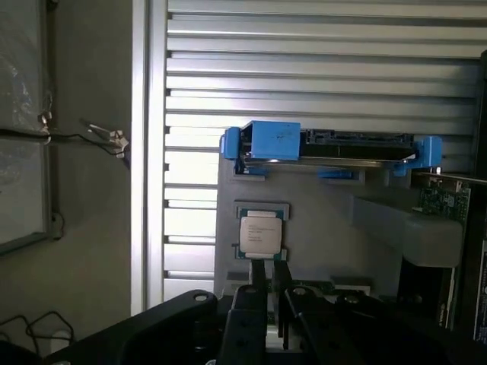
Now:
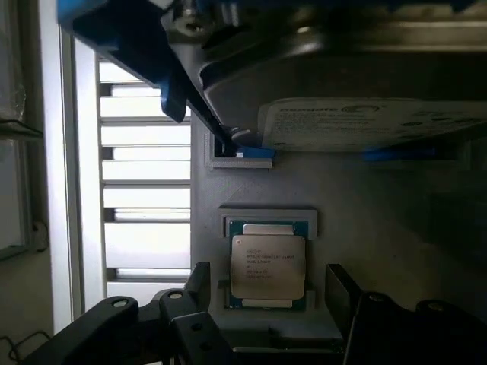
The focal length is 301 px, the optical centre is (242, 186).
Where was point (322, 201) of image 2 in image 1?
[292, 199]
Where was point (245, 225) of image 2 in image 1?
[248, 211]
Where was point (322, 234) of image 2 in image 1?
[292, 218]
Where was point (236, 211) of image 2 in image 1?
[244, 203]
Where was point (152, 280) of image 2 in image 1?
[191, 243]
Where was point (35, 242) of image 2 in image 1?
[53, 231]
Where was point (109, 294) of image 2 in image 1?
[165, 251]
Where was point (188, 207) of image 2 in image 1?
[215, 200]
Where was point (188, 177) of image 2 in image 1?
[216, 183]
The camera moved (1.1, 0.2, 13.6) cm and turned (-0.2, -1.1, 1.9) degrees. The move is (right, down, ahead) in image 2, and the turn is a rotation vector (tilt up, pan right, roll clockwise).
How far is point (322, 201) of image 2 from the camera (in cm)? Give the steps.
In image 1: (292, 199)
Lens distortion: small
With the camera's turn undone = (292, 199) rotated by (0.2, 1.1, -1.9) degrees = (298, 196)
Disparity in x = 298 - 322 = -24 px
Pixels from centre = 298 - 242 = 56 px
Depth = (focal length · move right - pixels from centre · move ahead) / disparity = (301 · 1.1 - 56 · 13.6) / (-24) = (331.1 - 761.6) / (-24) = -430.5 / (-24) = 17.9 cm
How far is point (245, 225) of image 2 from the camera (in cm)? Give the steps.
In image 1: (248, 211)
Lens distortion: small
With the camera's turn undone = (248, 211) rotated by (0.2, 1.1, -1.9) degrees = (255, 210)
Disparity in y = 210 - 225 = -15 px
Pixels from centre = 210 - 186 = 24 px
Depth = (focal length · move down - pixels from centre · move ahead) / disparity = (301 · 0.2 - 24 · 13.6) / (-15) = (60.2 - 326.4) / (-15) = -266.2 / (-15) = 17.7 cm
